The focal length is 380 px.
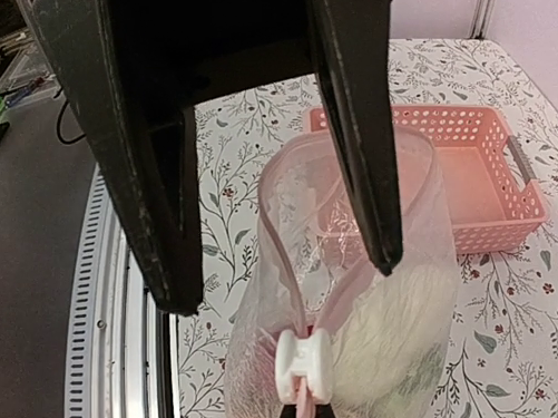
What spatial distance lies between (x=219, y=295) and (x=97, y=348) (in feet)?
0.56

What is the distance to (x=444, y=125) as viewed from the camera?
1.702ft

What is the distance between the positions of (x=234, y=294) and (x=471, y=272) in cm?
29.5

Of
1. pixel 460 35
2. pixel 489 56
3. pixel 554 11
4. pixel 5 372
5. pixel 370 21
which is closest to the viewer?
pixel 370 21

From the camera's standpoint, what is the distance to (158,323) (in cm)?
42.7

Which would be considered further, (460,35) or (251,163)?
(460,35)

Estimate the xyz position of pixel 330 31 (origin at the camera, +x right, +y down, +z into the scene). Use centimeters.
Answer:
(0.9, -3.3, 6.5)

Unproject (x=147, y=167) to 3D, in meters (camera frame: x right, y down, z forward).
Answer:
(-0.026, -0.008, 0.071)

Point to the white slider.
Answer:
[303, 365]

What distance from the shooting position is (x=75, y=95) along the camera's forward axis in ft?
0.22

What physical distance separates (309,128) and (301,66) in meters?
0.39

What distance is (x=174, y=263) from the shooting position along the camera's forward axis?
7.1 centimetres

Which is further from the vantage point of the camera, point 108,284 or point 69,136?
point 69,136

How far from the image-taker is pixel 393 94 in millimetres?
644

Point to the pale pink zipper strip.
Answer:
(281, 252)

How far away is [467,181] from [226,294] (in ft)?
1.23

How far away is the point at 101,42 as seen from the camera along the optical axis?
65 millimetres

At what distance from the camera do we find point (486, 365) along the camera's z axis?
0.36 metres

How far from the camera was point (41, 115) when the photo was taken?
28.01 inches
